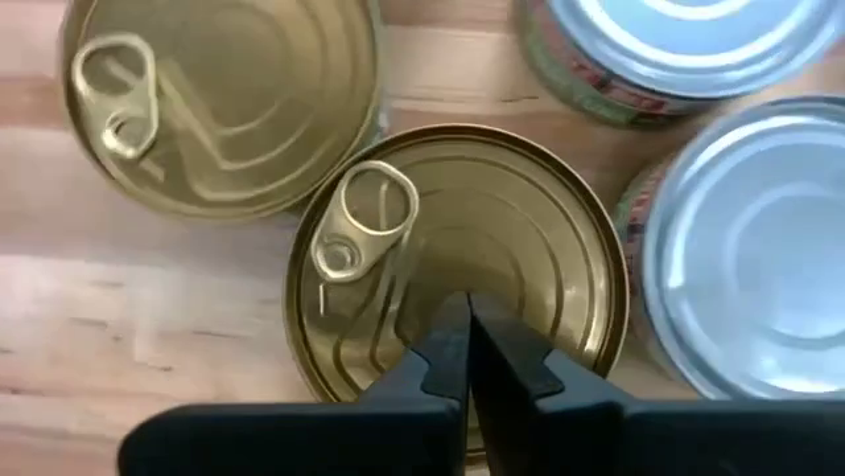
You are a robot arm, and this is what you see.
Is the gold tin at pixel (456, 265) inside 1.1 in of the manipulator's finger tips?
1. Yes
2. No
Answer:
1. Yes
